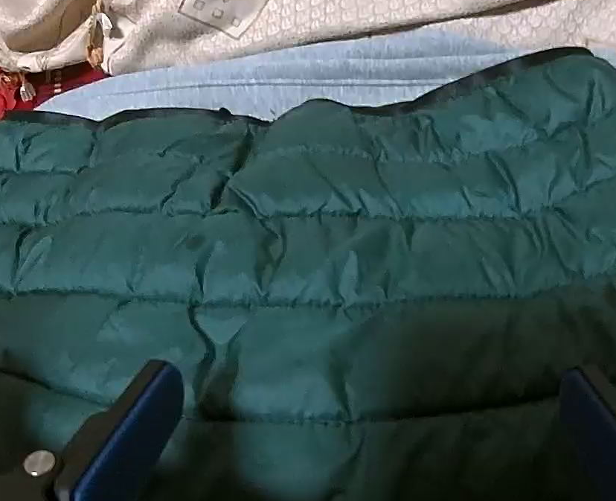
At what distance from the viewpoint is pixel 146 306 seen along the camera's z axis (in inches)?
6.25

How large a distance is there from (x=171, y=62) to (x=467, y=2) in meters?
0.314

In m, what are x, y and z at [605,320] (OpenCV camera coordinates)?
(0.096, 0.024, 0.125)

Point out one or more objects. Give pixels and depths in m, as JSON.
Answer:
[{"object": "grey garment", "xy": [313, 85], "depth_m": 0.402}]

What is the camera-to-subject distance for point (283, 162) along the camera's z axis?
20.8 centimetres

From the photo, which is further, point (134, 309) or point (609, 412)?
point (134, 309)

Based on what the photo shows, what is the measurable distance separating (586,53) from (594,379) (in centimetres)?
21.4

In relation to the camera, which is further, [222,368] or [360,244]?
[360,244]

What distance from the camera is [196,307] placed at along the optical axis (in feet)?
0.517

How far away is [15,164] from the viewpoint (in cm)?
26.0

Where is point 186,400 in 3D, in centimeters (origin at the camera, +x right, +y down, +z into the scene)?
(-3.9, 4.7, 13.6)

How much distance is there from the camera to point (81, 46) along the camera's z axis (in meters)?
0.458

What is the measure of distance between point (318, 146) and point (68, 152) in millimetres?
166

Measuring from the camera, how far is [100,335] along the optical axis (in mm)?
153

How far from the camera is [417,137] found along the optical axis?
0.225 meters

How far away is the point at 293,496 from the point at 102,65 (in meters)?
0.508

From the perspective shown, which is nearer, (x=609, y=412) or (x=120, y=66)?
(x=609, y=412)

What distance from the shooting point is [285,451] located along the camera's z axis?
0.122 m
